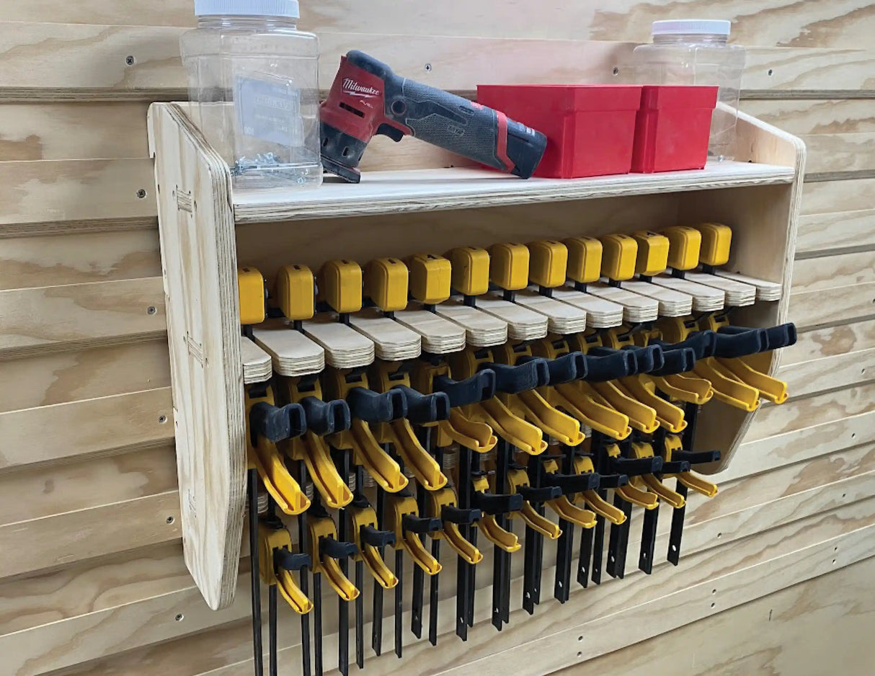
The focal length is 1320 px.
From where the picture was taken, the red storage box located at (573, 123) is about 1.49 m away.
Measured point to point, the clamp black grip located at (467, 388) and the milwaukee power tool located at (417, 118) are 0.30 m apart.
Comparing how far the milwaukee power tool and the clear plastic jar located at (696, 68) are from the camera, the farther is the clear plastic jar.
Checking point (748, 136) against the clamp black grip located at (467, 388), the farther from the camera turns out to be point (748, 136).
